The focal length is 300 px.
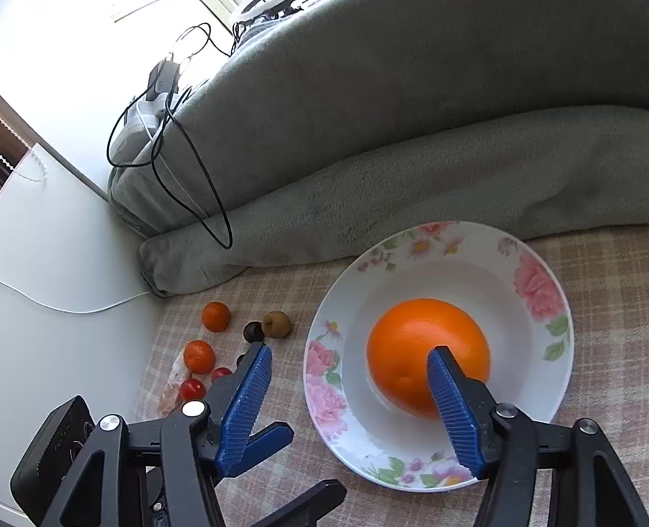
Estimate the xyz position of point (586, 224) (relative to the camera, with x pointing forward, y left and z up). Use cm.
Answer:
(15.7, -18.8, 3.0)

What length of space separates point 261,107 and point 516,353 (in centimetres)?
26.0

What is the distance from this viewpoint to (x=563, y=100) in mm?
136

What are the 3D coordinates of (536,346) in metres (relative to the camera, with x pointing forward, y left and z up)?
(0.136, -0.119, -0.047)

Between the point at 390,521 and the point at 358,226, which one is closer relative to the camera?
the point at 390,521

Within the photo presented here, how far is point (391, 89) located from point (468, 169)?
0.079 metres

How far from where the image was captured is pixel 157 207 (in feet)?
1.339

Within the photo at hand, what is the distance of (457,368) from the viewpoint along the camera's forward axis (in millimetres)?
91

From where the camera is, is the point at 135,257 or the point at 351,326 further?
the point at 135,257

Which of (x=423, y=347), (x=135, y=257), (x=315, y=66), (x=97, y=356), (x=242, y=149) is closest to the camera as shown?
(x=423, y=347)

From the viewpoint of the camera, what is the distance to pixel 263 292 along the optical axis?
0.342m

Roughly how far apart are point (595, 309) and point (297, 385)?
24.2 cm

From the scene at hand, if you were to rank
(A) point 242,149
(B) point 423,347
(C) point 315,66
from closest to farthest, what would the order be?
(B) point 423,347 → (C) point 315,66 → (A) point 242,149

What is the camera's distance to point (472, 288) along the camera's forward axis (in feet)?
0.614

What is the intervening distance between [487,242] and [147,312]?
1.786ft

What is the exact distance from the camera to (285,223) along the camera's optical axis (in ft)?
0.927

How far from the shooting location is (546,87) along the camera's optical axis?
0.136 meters

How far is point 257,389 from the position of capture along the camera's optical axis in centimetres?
9.9

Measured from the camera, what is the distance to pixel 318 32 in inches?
6.27

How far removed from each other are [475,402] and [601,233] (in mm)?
188

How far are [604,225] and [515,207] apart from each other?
7.7 cm

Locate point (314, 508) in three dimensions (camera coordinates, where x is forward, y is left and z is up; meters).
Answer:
(0.103, 0.007, -0.109)

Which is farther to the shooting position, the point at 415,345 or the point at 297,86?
the point at 297,86
